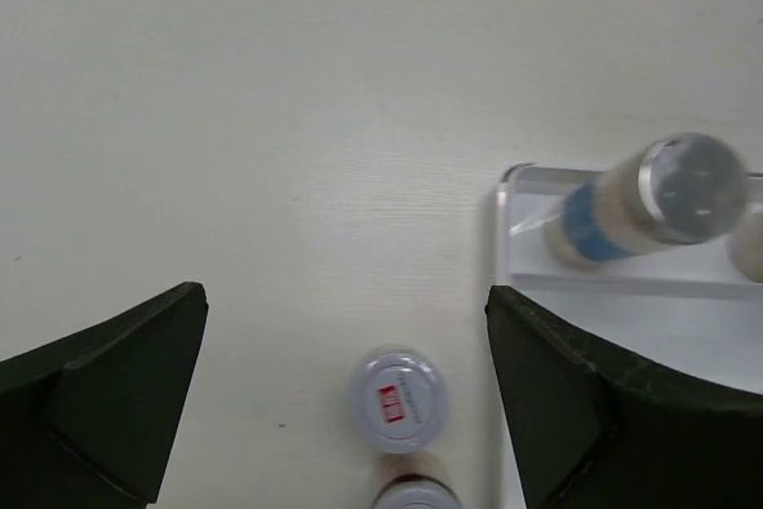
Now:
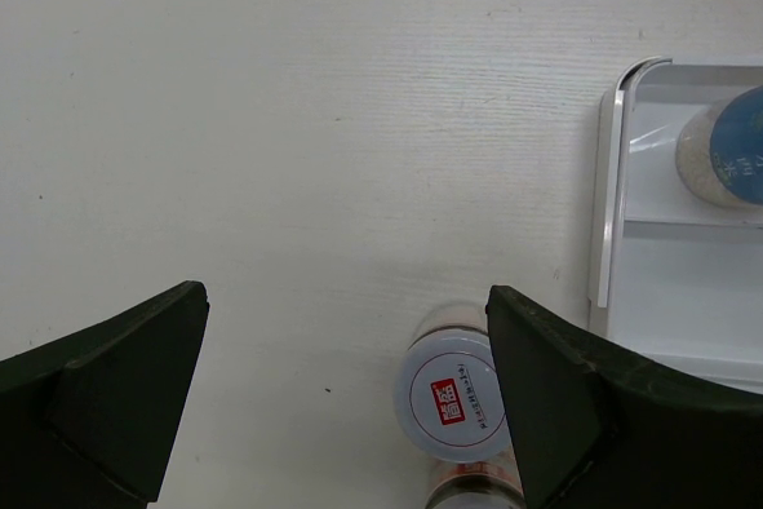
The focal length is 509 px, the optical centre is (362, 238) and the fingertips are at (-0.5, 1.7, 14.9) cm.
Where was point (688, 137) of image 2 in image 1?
[551, 218]
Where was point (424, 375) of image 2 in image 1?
[373, 383]
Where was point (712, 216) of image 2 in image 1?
[570, 272]
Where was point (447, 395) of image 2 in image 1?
[390, 399]
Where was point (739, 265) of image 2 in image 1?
[592, 308]
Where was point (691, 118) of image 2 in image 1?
[551, 204]
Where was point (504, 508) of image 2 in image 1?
[437, 488]
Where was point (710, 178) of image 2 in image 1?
[566, 245]
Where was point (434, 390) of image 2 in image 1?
[380, 395]
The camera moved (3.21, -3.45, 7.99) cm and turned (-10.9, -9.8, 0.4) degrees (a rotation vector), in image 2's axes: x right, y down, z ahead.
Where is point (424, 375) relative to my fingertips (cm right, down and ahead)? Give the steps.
Same point in image 1: (373, 383)
Lens distortion: small
Without the rotation = (373, 383) rotated by (10.9, 9.8, -0.4) degrees = (460, 284)
Parallax in y = 284 − 375 = -91 px
Pixels from centre = 284 − 238 = 46 px
Depth = (focal length × move down − pixels from centre × move ahead) / parallax = (509 × (-3.45) − 46 × 7.99) / (-91) = (-1756.05 − 367.54) / (-91) = -2123.59 / (-91) = 23.3 cm
Right of the camera = (x − centre x) × depth / focal length = (424 − 362) × 23.3 / 509 = 2.8 cm
Down from the camera = (y − centre y) × depth / focal length = (375 − 238) × 23.3 / 509 = 6.3 cm
Offset = (right, down, depth) − fingertips = (2.8, 6.3, 23.3) − (-0.5, 1.7, 14.9) = (3.3, 4.6, 8.4) cm
Between the fingers? no
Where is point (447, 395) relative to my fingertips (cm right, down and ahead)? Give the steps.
Same point in image 1: (390, 399)
Lens distortion: small
Without the rotation = (390, 399) rotated by (10.9, 9.8, -0.4) degrees = (477, 299)
Parallax in y = 299 − 395 = -96 px
Pixels from centre = 299 − 238 = 61 px
Depth = (focal length × move down − pixels from centre × move ahead) / parallax = (509 × (-3.45) − 61 × 7.99) / (-96) = (-1756.05 − 487.39) / (-96) = -2243.44 / (-96) = 23.4 cm
Right of the camera = (x − centre x) × depth / focal length = (447 − 362) × 23.4 / 509 = 3.9 cm
Down from the camera = (y − centre y) × depth / focal length = (395 − 238) × 23.4 / 509 = 7.2 cm
Offset = (right, down, depth) − fingertips = (3.9, 7.2, 23.4) − (-0.5, 1.7, 14.9) = (4.4, 5.5, 8.5) cm
Between the fingers? no
